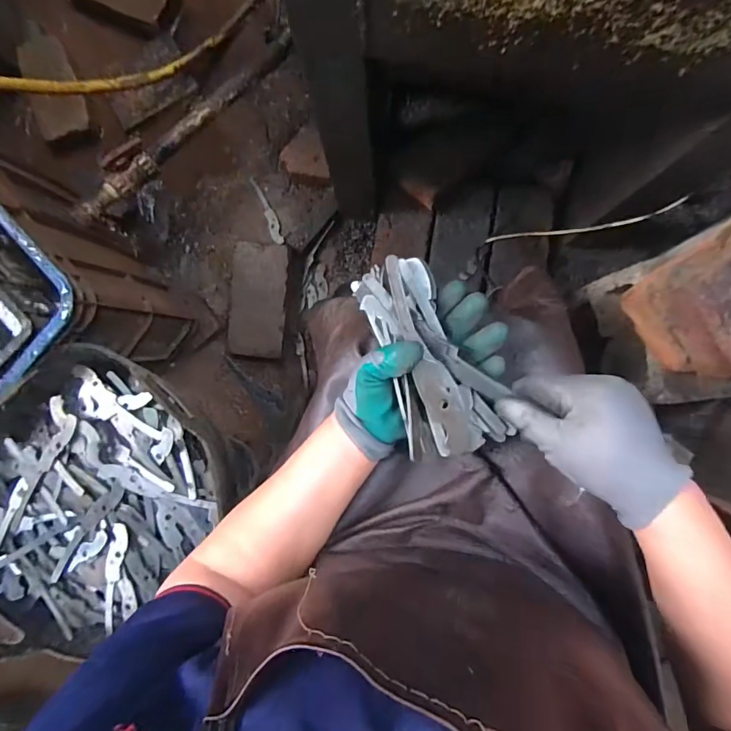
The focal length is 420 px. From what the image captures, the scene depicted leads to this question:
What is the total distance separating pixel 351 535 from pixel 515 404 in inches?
7.57

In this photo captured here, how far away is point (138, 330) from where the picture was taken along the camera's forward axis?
2.338 ft

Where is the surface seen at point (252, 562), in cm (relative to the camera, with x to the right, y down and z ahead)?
(-9.1, 15.9, 33.7)

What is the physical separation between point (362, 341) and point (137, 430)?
1.308 ft

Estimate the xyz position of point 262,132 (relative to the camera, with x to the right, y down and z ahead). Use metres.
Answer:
(-0.239, -0.542, 0.969)

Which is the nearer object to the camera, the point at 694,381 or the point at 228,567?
the point at 228,567

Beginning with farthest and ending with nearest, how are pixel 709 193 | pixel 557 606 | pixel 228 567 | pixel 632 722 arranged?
pixel 709 193 → pixel 228 567 → pixel 557 606 → pixel 632 722

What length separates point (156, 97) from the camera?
98.9 centimetres

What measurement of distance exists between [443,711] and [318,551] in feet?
0.76

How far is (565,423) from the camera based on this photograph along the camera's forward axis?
30.8 centimetres

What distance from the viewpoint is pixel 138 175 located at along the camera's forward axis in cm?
78.4

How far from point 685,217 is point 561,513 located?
82.9 centimetres

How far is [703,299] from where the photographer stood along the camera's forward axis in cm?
41.6

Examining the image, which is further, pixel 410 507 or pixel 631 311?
pixel 631 311

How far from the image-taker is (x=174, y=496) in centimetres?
57.8

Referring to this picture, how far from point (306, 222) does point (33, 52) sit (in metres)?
0.80

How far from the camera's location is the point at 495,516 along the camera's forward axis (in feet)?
1.34

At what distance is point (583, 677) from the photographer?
221 millimetres

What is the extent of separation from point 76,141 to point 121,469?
2.846ft

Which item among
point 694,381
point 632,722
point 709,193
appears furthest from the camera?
point 709,193

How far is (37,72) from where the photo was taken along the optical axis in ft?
3.28

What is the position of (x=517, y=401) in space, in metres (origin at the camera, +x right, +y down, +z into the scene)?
(0.121, 0.029, 0.333)

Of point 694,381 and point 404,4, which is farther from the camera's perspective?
point 694,381
